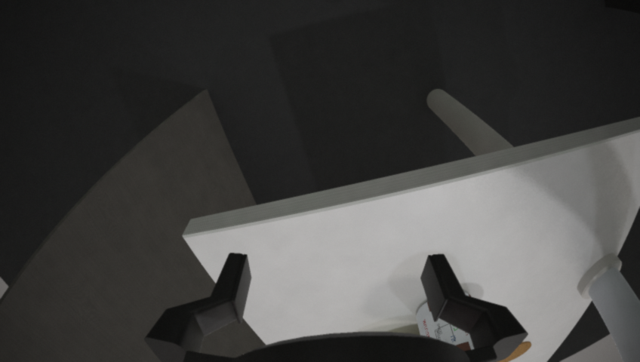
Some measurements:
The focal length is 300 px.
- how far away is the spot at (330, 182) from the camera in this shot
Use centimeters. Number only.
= 128.0
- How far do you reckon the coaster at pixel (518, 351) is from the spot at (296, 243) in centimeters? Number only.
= 53.7
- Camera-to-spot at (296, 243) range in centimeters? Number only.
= 26.6
